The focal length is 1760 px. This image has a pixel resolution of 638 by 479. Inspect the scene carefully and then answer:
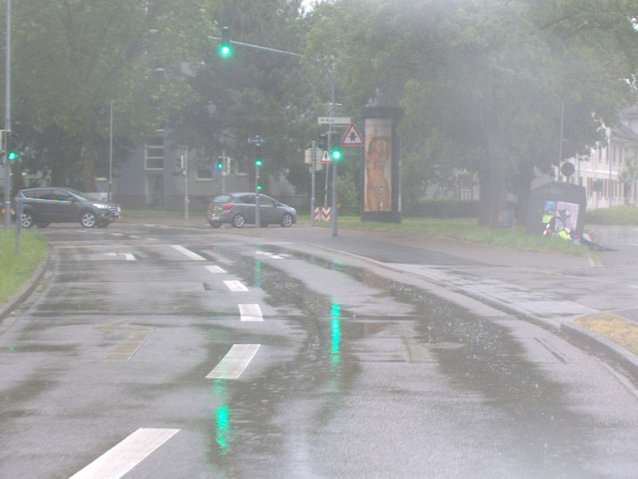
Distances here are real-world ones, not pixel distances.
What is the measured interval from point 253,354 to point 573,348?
10.3 feet

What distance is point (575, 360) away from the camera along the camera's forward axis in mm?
15368

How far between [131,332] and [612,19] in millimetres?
35943

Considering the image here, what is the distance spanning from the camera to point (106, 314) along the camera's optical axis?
20213 millimetres

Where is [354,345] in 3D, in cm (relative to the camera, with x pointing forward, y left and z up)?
(5506, -111, -327)

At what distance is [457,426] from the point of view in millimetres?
11154

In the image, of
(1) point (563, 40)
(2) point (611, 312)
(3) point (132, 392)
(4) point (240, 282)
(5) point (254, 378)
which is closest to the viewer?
(3) point (132, 392)

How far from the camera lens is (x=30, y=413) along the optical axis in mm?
11642

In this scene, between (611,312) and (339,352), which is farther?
(339,352)

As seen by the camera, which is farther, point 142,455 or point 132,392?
point 132,392

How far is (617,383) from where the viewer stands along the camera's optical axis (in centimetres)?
1361

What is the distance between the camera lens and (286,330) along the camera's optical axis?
1803cm

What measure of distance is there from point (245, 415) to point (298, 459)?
1909 millimetres

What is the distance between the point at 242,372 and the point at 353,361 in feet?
135

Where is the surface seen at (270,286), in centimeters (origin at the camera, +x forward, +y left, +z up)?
(2594, 71, -68)

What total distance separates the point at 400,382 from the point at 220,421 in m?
2.57

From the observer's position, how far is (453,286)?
87.0 feet

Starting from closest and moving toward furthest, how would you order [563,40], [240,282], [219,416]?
[219,416] → [240,282] → [563,40]

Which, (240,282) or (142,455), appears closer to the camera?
(142,455)

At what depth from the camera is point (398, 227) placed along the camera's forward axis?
56198 millimetres

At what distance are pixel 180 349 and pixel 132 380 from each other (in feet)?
7.86

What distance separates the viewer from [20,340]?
16976 mm

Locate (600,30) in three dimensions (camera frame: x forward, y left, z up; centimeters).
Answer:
(5514, -887, 654)
